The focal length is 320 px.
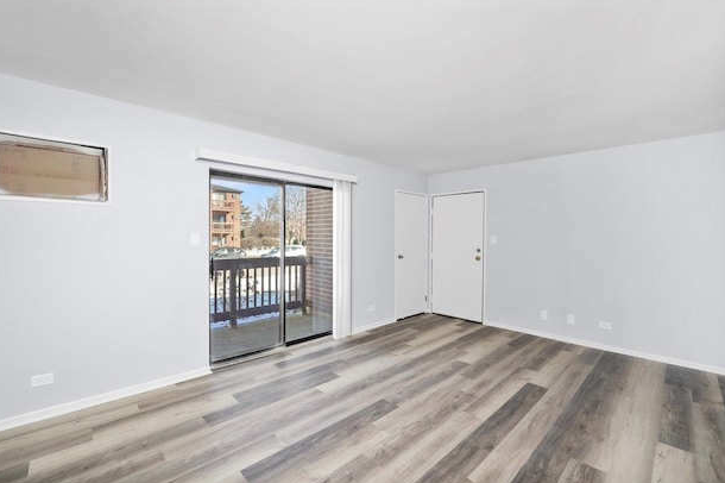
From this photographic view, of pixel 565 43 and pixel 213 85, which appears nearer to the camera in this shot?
pixel 565 43

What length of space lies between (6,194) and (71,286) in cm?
76

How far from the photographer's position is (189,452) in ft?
6.59

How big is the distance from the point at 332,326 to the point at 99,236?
2.81 m

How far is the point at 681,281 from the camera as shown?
11.5 feet

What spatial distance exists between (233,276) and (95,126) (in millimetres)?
1906

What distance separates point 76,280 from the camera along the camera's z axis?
2.44m

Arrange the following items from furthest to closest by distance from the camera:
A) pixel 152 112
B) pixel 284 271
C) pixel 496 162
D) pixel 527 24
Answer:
1. pixel 496 162
2. pixel 284 271
3. pixel 152 112
4. pixel 527 24

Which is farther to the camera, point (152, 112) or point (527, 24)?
point (152, 112)

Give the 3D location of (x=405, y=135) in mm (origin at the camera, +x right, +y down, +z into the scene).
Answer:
(469, -1162, 3443)

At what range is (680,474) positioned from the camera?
191 cm

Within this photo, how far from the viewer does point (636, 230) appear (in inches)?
148

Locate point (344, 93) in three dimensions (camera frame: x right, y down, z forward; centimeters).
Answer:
(-15, -115, 244)

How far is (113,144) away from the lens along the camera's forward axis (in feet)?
8.49

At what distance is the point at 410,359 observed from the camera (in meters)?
3.53

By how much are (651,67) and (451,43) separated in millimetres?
1367

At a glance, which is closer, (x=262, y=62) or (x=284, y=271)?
(x=262, y=62)

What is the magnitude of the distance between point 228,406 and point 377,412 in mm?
1192

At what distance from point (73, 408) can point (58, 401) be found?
11 centimetres

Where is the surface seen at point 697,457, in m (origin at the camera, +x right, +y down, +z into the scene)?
(2.10, 1.35, 2.05)

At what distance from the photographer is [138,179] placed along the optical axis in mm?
2713

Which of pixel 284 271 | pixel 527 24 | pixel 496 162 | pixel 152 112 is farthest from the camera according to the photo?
pixel 496 162

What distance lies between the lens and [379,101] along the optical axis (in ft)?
8.51
